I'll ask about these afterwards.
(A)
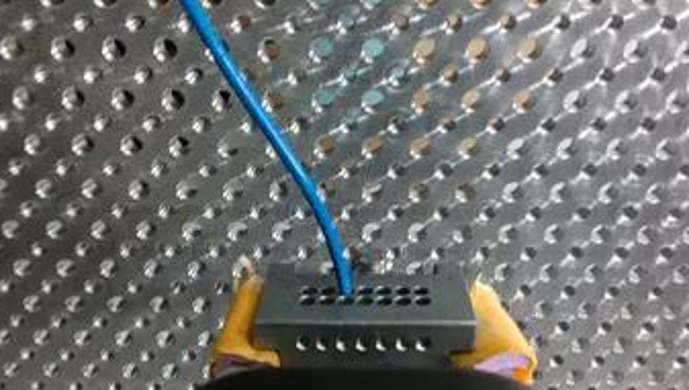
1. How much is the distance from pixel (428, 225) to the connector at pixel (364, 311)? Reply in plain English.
Somewhere around 162 mm.
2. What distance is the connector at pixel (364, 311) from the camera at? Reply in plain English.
Looks like 113 mm.
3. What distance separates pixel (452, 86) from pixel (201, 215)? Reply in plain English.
Straight line: 122 mm.
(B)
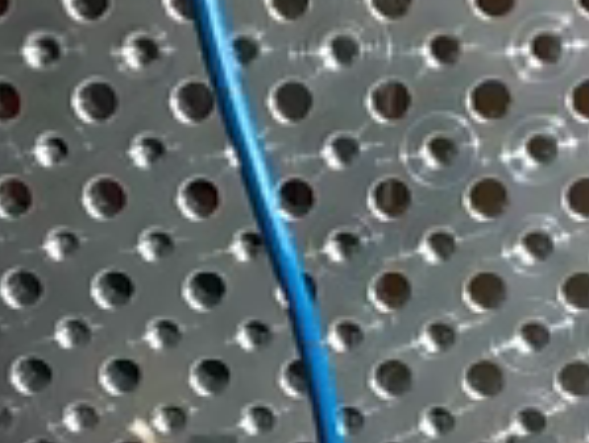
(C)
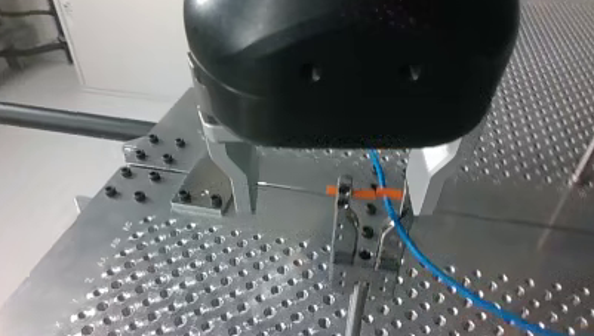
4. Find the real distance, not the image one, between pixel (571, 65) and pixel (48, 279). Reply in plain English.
It's about 705 mm.
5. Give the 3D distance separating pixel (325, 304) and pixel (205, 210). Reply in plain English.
Best guess: 142 mm.
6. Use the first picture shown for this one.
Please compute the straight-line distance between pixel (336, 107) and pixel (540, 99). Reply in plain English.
It's about 82 mm.
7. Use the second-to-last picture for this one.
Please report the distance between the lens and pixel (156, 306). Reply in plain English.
About 259 mm.
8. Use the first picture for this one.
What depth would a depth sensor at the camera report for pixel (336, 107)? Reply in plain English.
About 251 mm from the camera.
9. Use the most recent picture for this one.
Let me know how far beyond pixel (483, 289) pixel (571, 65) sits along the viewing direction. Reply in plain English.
Around 316 mm, I think.
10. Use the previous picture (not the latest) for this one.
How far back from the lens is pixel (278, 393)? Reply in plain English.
Close to 261 mm.
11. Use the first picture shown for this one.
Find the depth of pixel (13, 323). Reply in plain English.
Pixel (13, 323) sits about 301 mm away.
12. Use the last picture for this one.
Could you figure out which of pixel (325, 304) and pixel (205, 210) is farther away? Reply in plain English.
The farther one is pixel (205, 210).
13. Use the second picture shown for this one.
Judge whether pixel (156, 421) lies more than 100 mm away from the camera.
yes
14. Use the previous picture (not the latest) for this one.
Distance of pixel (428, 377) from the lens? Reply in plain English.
Roughly 256 mm from the viewpoint.
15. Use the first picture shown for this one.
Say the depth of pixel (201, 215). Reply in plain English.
Depth: 274 mm.
